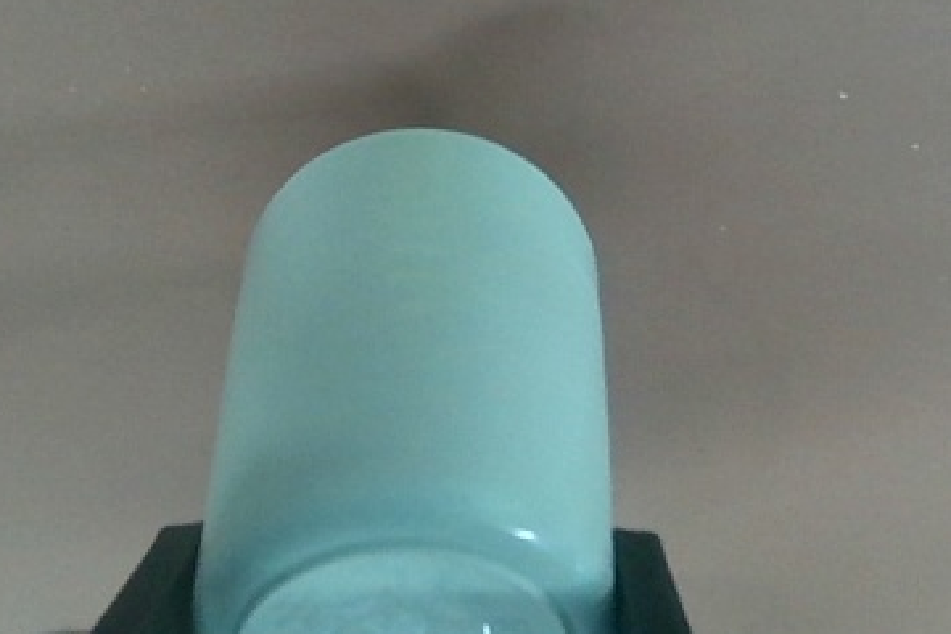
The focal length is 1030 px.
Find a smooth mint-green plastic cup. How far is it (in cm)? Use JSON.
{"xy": [405, 587], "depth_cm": 12.7}
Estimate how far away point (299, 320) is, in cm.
15.7
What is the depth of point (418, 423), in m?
0.135
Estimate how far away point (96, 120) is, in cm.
31.9
